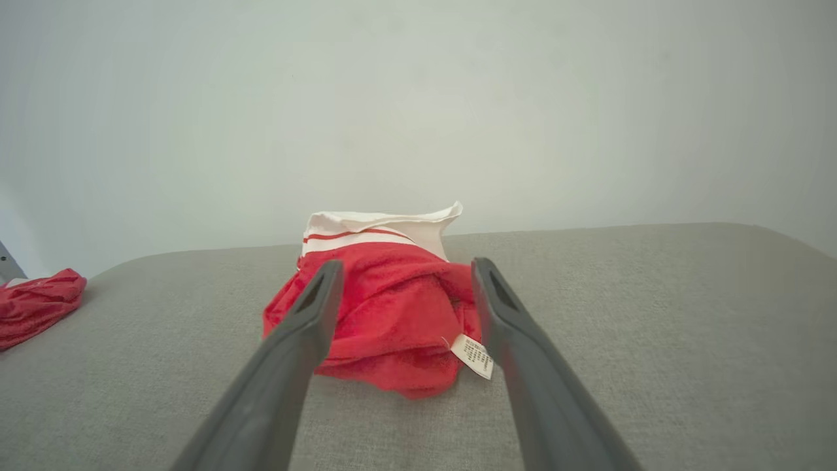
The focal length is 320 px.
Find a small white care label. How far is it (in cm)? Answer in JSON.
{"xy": [466, 348], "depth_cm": 22.3}
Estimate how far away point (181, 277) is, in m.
0.44
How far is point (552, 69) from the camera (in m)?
0.49
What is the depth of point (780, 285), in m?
0.28
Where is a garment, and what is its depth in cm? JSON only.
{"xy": [408, 311], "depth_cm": 19.8}
